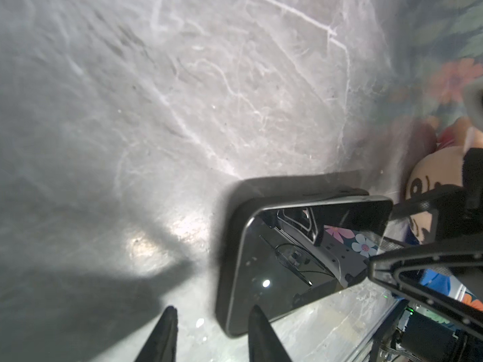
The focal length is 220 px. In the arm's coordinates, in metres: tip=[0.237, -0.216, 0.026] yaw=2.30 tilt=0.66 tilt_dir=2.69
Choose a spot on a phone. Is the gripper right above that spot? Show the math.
Phone: at (302, 244)
Spot straight below the gripper: (188, 293)
Offset right in the picture ≈ 0.065 m
Offset up in the picture ≈ 0.013 m
Picture right, in the arm's axes = (cos(yaw), sin(yaw)) = (cos(2.30), sin(2.30)) = (-0.666, 0.746)
Picture up, in the arm's axes = (-sin(yaw), cos(yaw)) = (-0.746, -0.666)
Move = offset right × picture right + offset up × picture up = 0.065 × (-0.666, 0.746) + 0.013 × (-0.746, -0.666) = (-0.053, 0.040) m
Target = tip + move = (0.237, -0.216) + (-0.053, 0.040) = (0.184, -0.176) m
Length of the move = √((-0.053)² + 0.040²) = 0.066 m
Lined up (within 0.02 m)? 0.066 ≥ 0.02, so no
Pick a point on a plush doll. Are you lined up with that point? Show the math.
Plush doll: at (439, 169)
Spot straight below the gripper: (188, 293)
Offset right in the picture ≈ 0.267 m
Offset up in the picture ≈ 0.041 m
Picture right, in the arm's axes = (cos(yaw), sin(yaw)) = (cos(2.30), sin(2.30)) = (-0.666, 0.746)
Picture up, in the arm's axes = (-sin(yaw), cos(yaw)) = (-0.746, -0.666)
Move = offset right × picture right + offset up × picture up = 0.267 × (-0.666, 0.746) + 0.041 × (-0.746, -0.666) = (-0.208, 0.172) m
Target = tip + move = (0.237, -0.216) + (-0.208, 0.172) = (0.029, -0.044) m
Length of the move = √((-0.208)² + 0.172²) = 0.270 m
Lined up (within 0.02 m)? 0.270 ≥ 0.02, so no
